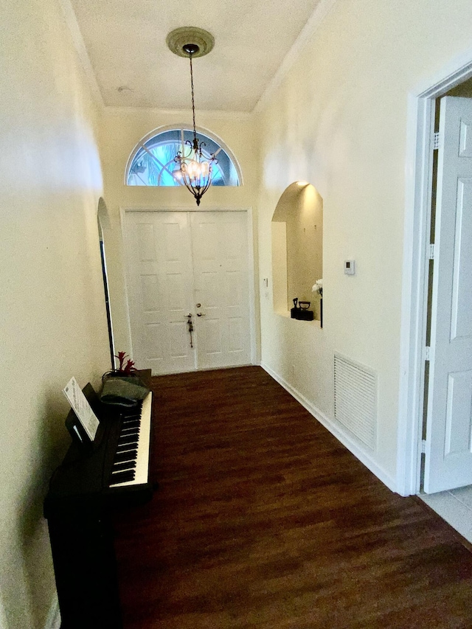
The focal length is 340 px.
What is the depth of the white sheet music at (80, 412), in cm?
172.1
